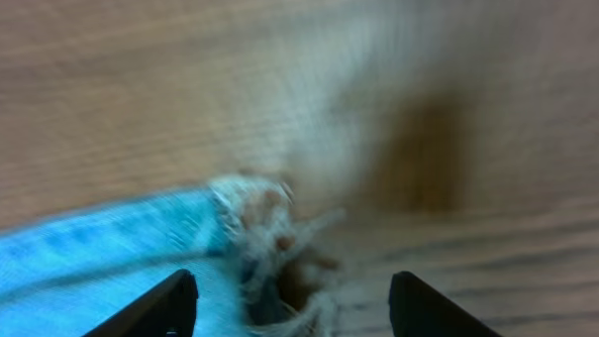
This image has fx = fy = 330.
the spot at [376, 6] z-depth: 11.3 centimeters
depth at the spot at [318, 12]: 11.7 centimeters
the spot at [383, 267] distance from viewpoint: 12.8 centimeters
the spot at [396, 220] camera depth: 12.4 centimeters
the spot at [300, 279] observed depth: 13.6 centimeters
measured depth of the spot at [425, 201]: 12.0 centimeters
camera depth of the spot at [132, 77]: 13.6 centimeters
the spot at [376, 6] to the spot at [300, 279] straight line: 10.8 centimeters
